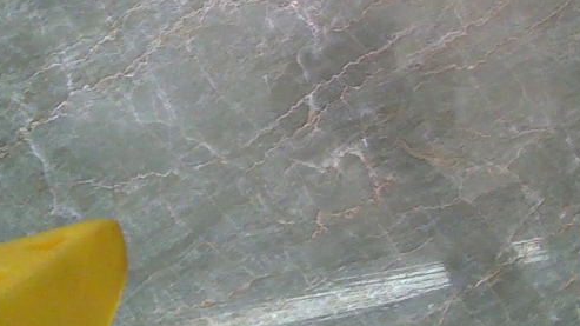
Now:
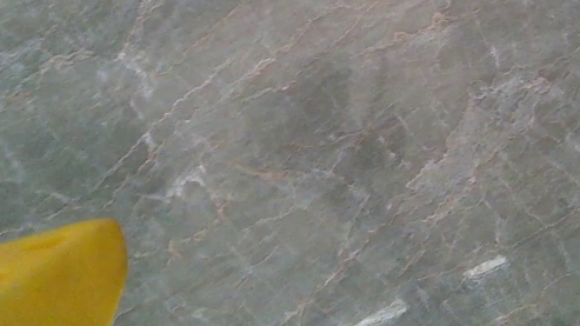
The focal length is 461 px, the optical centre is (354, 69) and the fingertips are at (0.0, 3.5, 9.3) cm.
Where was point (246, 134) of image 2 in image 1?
[419, 112]
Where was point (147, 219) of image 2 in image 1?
[298, 186]
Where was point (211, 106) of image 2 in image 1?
[385, 75]
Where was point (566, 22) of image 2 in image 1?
out of view
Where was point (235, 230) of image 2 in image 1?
[390, 213]
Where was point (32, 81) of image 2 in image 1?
[193, 19]
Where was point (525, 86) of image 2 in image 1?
out of view
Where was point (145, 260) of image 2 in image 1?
[289, 228]
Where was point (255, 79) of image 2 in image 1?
[440, 52]
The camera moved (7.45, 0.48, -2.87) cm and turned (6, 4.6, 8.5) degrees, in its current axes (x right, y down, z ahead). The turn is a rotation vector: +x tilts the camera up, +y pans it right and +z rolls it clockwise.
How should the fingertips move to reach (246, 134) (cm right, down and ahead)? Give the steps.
In image 1: (419, 112)
Lens distortion: small
Without the rotation = (419, 112) rotated by (-6, -4.6, -8.5) degrees = (392, 153)
Disparity in x = 392 - 246 = 146 px
Pixels from centre = 392 - 354 = 38 px
Depth = (focal length * move right - pixels from centre * move ahead) / disparity = (461 * 7.45 - 38 * (-2.87)) / 146 = (3434.45 - (-109.06)) / 146 = 3543.51 / 146 = 24.3 cm
Right of the camera = (x - centre x) * depth / focal length = (246 - 354) * 24.3 / 461 = -5.7 cm
Down from the camera = (y - centre y) * depth / focal length = (134 - 69) * 24.3 / 461 = 3.4 cm
From the fingertips = (right, down, depth) - fingertips = (-5.7, 3.4, 24.3) - (0.0, 3.5, 9.3) = (-5.7, -0.1, 15.0) cm
Would the fingertips close on that exact spot? no
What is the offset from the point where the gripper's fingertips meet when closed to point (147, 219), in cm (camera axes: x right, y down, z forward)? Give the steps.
In image 1: (298, 186)
Lens distortion: small
Without the rotation = (298, 186) rotated by (-6, -4.6, -8.5) degrees = (280, 251)
Disparity in x = 280 - 147 = 133 px
Pixels from centre = 280 - 354 = -74 px
Depth = (focal length * move right - pixels from centre * move ahead) / disparity = (461 * 7.45 - (-74) * (-2.87)) / 133 = (3434.45 - 212.38) / 133 = 3222.07 / 133 = 24.2 cm
Right of the camera = (x - centre x) * depth / focal length = (147 - 354) * 24.2 / 461 = -10.9 cm
Down from the camera = (y - centre y) * depth / focal length = (219 - 69) * 24.2 / 461 = 7.9 cm
From the fingertips = (right, down, depth) - fingertips = (-10.9, 7.9, 24.2) - (0.0, 3.5, 9.3) = (-10.9, 4.4, 14.9) cm
Would the fingertips close on that exact spot? no
